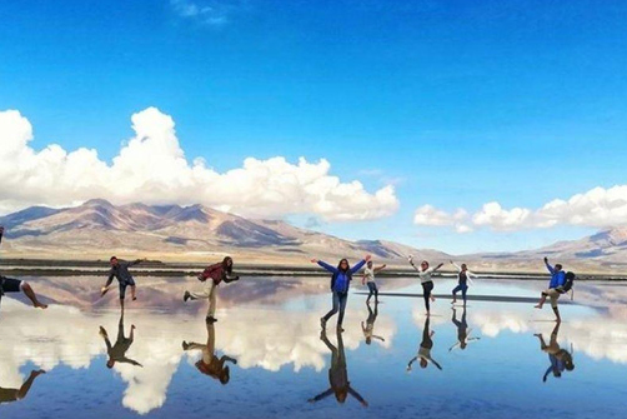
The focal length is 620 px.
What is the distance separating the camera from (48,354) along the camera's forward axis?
14.7 m

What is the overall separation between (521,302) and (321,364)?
26.4 metres

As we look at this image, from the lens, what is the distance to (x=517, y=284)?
6574cm

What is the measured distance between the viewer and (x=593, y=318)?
89.6 feet

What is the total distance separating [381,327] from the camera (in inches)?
890

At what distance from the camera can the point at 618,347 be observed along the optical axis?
60.4 ft

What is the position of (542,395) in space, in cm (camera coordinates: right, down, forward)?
(438, 356, 1183)

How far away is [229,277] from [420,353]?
10.0 metres

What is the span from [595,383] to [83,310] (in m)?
19.4

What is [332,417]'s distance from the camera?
10001mm

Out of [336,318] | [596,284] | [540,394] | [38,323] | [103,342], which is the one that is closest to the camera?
[540,394]

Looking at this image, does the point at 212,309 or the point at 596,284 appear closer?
the point at 212,309

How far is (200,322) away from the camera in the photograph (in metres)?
21.7

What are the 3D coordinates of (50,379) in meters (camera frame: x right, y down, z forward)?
(-5.09, 3.30, 12.17)

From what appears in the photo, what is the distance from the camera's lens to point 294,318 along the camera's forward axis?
24.1m

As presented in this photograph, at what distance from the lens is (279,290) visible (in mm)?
41753

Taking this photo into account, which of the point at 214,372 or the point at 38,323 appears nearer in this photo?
the point at 214,372

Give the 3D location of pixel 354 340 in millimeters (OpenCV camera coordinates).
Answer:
(1230, 3961, 18733)

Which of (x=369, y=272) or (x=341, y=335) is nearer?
(x=341, y=335)

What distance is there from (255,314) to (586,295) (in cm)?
3059

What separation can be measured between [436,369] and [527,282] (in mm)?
62816

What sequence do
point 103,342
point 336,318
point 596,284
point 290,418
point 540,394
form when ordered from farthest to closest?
point 596,284, point 336,318, point 103,342, point 540,394, point 290,418

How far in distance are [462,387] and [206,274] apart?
12.7m
